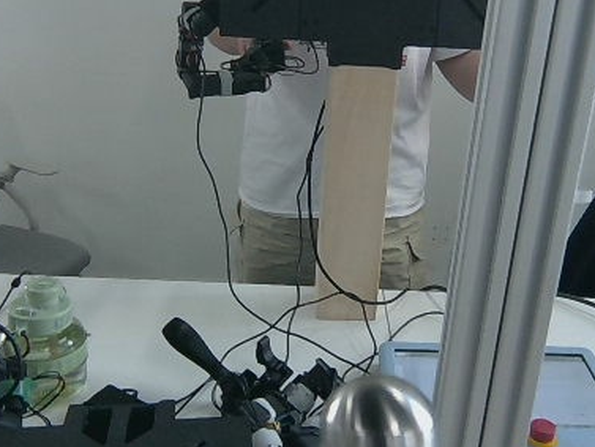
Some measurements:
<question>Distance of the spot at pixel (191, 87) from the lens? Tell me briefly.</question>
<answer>Somewhere near 3.8 ft.</answer>
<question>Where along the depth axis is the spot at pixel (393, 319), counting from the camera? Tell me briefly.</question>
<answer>It's roughly 3.7 ft from the lens.</answer>
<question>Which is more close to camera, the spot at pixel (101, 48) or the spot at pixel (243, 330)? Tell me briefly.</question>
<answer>The spot at pixel (243, 330), I think.</answer>
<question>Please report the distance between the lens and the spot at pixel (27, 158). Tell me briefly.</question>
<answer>Looks like 8.0 ft.</answer>
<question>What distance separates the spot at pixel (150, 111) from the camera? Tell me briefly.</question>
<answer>About 7.8 ft.</answer>
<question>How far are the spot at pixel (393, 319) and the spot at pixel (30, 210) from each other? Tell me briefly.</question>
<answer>Around 5.0 ft, point to point.</answer>
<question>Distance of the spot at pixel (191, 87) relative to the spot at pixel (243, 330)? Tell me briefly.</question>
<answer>Around 1.3 ft.</answer>
